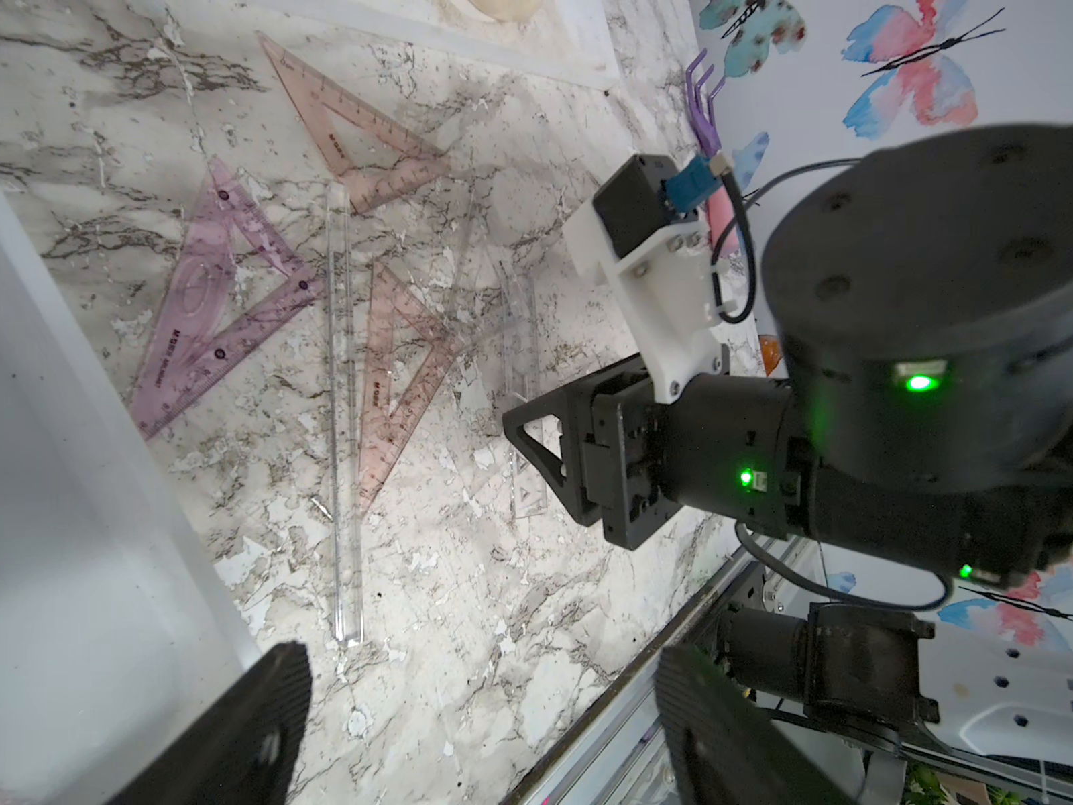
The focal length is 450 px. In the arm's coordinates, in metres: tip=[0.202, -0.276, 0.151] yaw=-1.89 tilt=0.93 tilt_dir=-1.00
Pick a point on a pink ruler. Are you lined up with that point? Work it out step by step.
Pink ruler: at (192, 356)
Spot straight below the gripper: (279, 585)
Gap right in the image ≈ -0.043 m
Gap up in the image ≈ 0.090 m
Image right, in the arm's axes = (cos(yaw), sin(yaw)) = (cos(-1.89), sin(-1.89)) = (-0.314, -0.949)
Image up, in the arm's axes = (-sin(yaw), cos(yaw)) = (0.949, -0.314)
Move = gap right × image right + gap up × image up = -0.043 × (-0.314, -0.949) + 0.090 × (0.949, -0.314) = (0.099, 0.013) m
New position = tip + move = (0.202, -0.276) + (0.099, 0.013) = (0.301, -0.263) m
Length of the move = √(0.099² + 0.013²) = 0.100 m
Lined up (within 0.02 m)? 0.100 ≥ 0.02, so no
